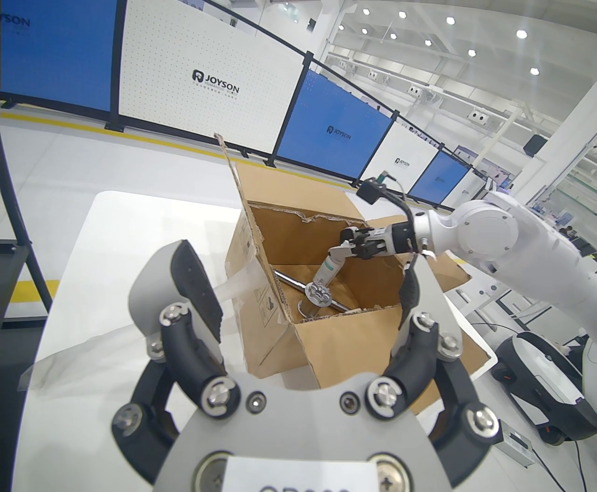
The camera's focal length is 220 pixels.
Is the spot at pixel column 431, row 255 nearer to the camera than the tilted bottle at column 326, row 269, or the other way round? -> spot at pixel column 431, row 255
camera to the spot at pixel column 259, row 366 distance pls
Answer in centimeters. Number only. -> 29.9
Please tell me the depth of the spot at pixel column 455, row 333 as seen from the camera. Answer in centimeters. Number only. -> 8.2
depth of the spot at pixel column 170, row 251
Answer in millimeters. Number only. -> 94
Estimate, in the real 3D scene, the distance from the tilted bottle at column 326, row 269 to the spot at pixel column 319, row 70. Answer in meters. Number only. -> 2.789
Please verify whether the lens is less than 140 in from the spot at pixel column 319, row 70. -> Yes.
